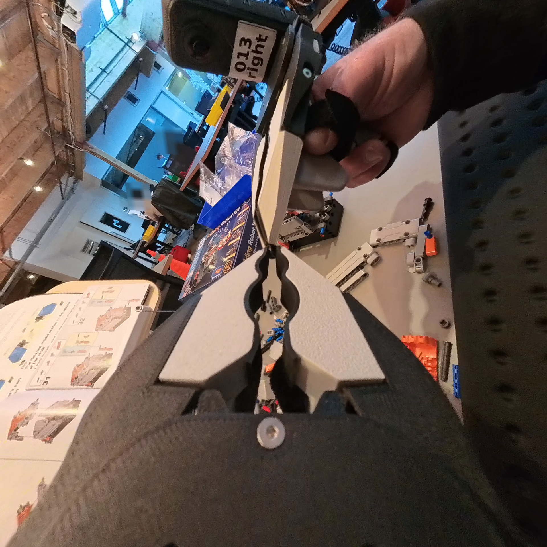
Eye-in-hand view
[INFO] the instruction booklet located at (59, 340) z distance from camera: 15.0 inches
[INFO] the kit box located at (219, 251) depth: 22.1 inches
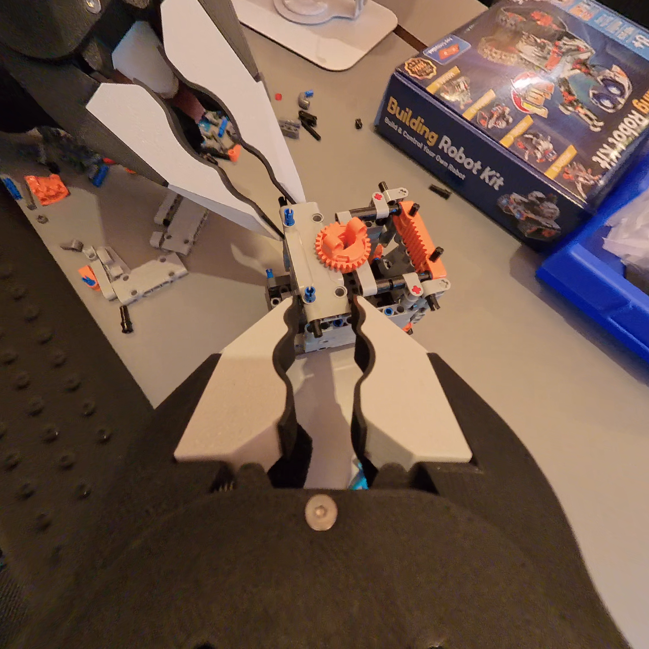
[INFO] the brick assembly located at (351, 267) z distance from camera: 5.5 inches
[INFO] the spot at pixel (598, 127) depth: 10.2 inches
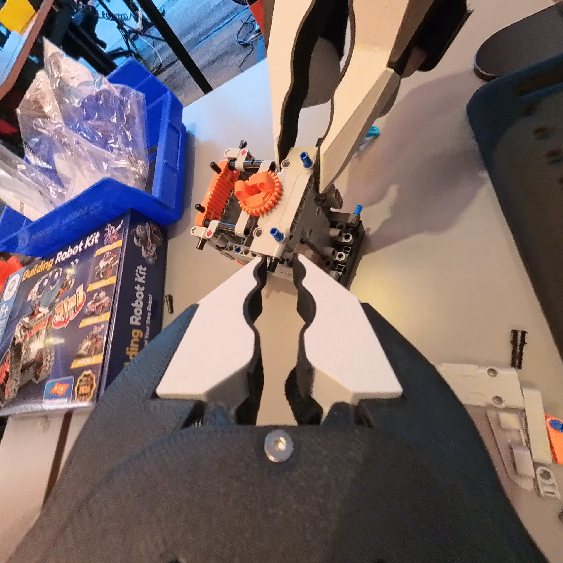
[INFO] the orange gear located at (259, 195) z distance from camera: 5.6 inches
[INFO] the spot at pixel (333, 203) depth: 6.7 inches
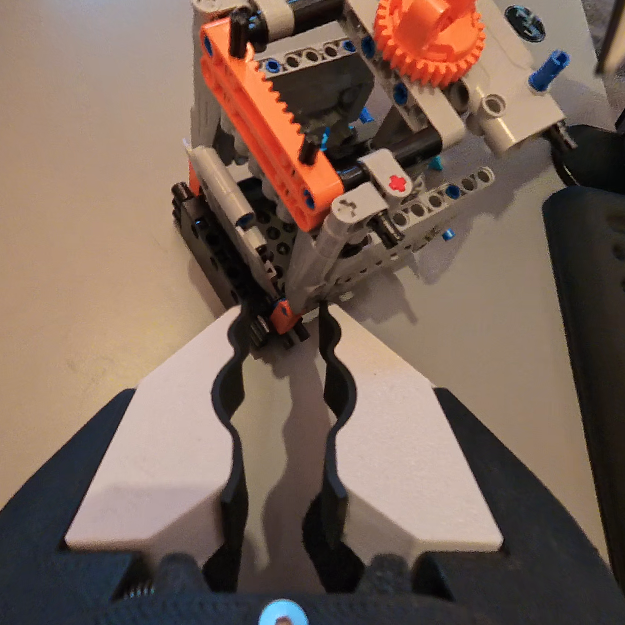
[INFO] the spot at pixel (361, 177) z distance from camera: 4.0 inches
[INFO] the spot at pixel (187, 319) depth: 6.8 inches
